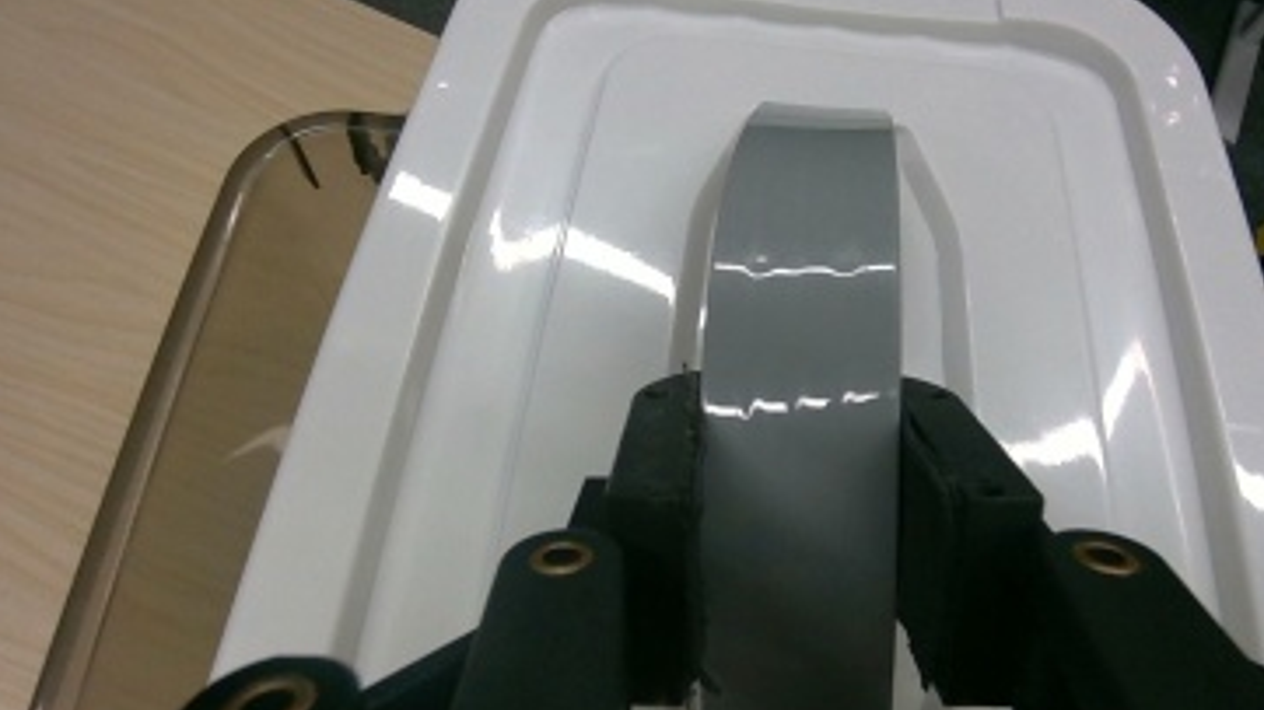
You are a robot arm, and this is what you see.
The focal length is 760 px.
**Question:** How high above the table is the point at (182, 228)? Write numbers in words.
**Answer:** Zero millimetres

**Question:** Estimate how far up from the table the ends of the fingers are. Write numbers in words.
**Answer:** Two hundred forty-four millimetres

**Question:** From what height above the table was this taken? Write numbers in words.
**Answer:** Three hundred forty-five millimetres

